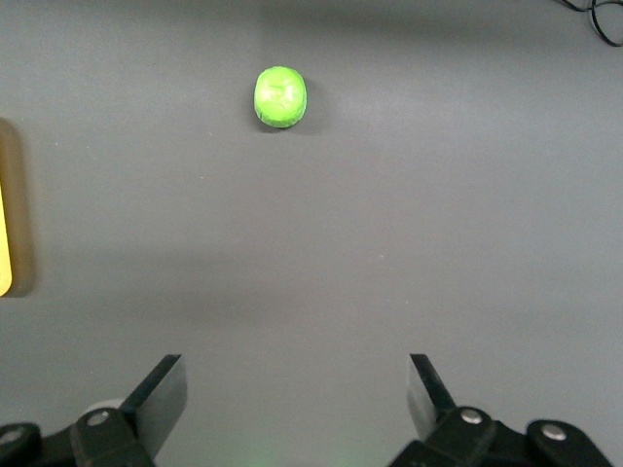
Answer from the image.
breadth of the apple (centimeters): 7
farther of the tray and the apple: tray
